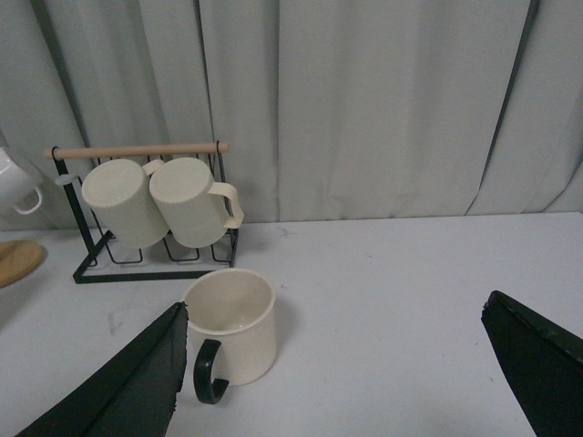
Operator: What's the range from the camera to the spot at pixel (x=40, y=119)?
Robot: 0.513 m.
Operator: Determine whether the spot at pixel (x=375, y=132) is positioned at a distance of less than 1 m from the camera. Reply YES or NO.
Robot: YES.
